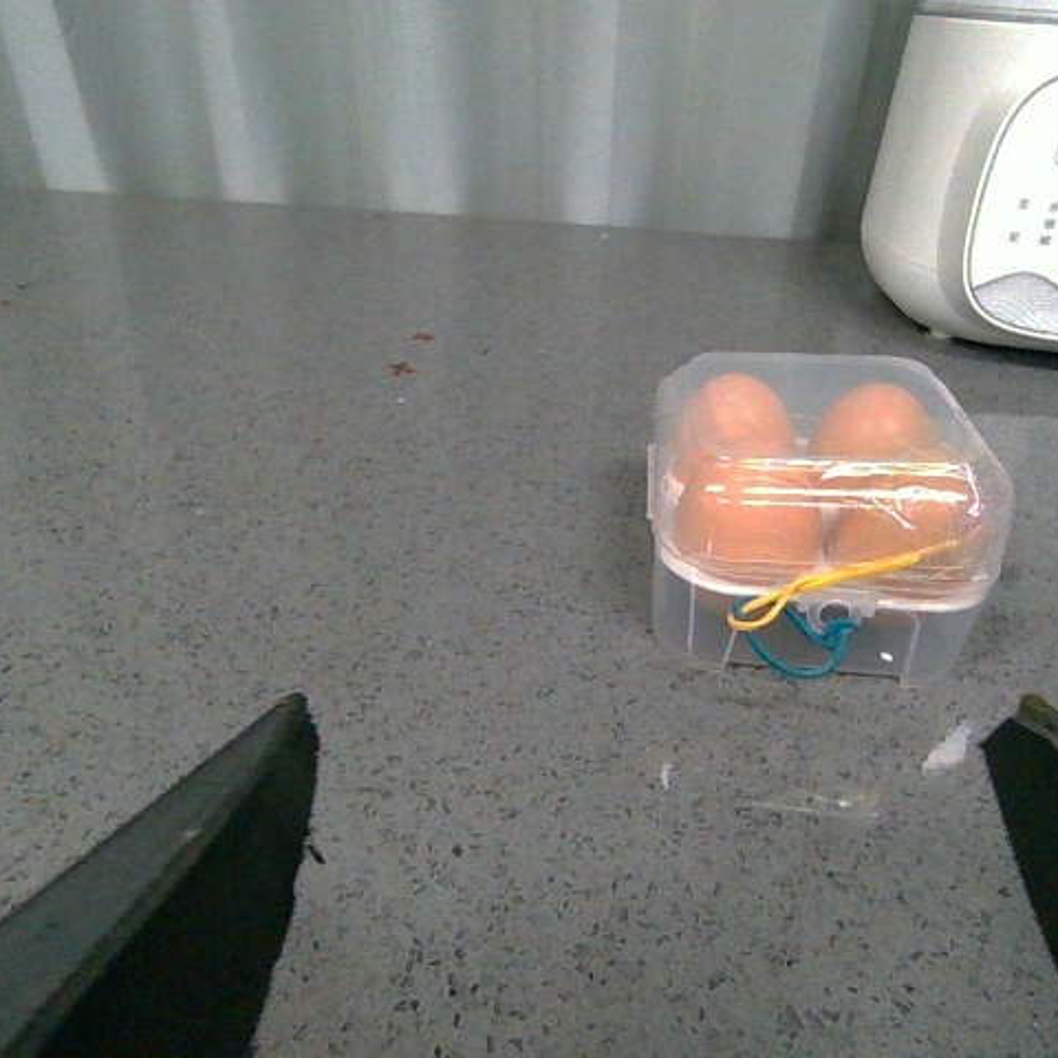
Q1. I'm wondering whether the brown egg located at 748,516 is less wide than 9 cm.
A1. yes

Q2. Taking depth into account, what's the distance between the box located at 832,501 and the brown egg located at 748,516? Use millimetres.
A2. 25 mm

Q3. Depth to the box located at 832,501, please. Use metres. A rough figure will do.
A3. 0.24 m

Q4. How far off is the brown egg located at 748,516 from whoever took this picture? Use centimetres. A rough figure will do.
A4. 24 cm

